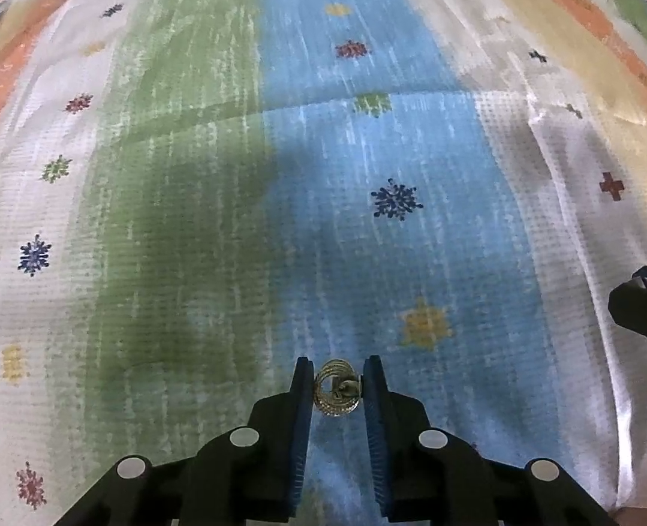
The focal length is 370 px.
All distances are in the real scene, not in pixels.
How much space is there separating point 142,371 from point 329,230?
99mm

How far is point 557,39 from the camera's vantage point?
0.748ft

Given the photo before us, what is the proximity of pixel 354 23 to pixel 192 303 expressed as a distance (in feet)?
0.691

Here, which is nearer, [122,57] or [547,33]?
[122,57]

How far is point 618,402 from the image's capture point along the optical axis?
12.6 cm

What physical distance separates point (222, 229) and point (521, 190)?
14.7cm

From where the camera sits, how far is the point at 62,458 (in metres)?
0.111

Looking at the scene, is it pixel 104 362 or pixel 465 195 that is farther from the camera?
pixel 465 195

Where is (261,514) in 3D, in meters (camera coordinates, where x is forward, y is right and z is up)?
(0.060, -0.013, -0.050)

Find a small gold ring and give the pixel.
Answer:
[336, 389]

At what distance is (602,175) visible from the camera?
17.1 centimetres

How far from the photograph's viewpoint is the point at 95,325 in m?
0.138

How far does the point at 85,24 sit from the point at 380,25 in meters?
0.258

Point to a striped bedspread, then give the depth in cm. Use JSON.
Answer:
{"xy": [187, 196], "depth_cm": 16.6}

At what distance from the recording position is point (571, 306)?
14.4cm

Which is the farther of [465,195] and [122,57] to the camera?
[122,57]

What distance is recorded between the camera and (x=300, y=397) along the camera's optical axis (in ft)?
0.316

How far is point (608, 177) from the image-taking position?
0.559 ft

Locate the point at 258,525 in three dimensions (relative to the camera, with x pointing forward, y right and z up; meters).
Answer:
(0.109, -0.025, -0.095)
